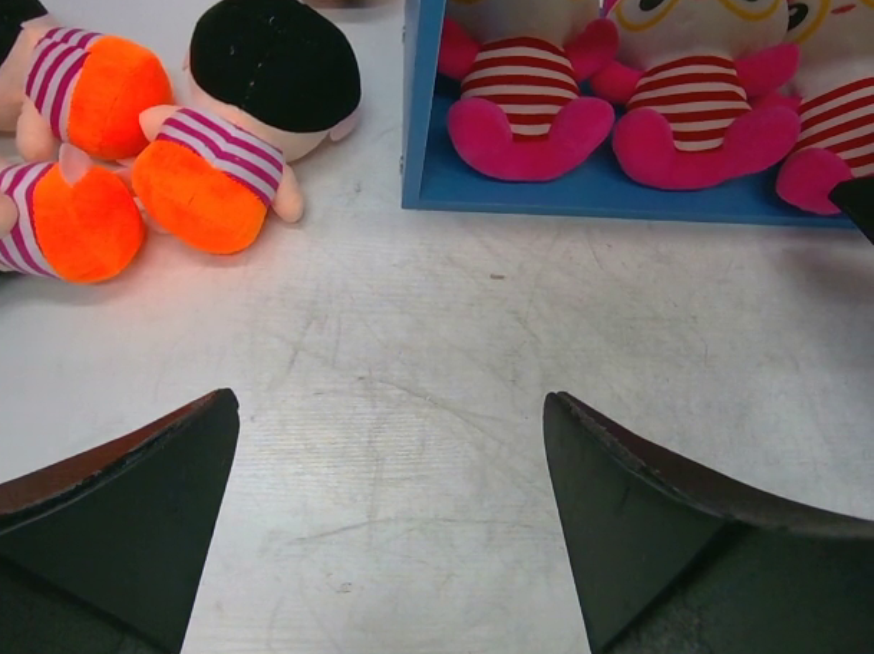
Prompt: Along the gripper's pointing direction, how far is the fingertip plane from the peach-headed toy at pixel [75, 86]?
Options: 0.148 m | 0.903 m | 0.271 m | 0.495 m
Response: 0.271 m

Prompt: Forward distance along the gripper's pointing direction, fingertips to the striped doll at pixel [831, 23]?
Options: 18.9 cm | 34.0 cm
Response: 34.0 cm

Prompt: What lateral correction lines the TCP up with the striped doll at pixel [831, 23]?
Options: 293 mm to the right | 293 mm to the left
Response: 293 mm to the right

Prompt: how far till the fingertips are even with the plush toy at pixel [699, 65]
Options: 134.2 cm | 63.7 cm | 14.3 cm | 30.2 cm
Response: 30.2 cm

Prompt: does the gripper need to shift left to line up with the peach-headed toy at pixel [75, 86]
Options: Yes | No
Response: Yes

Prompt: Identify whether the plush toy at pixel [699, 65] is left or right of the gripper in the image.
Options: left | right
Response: right

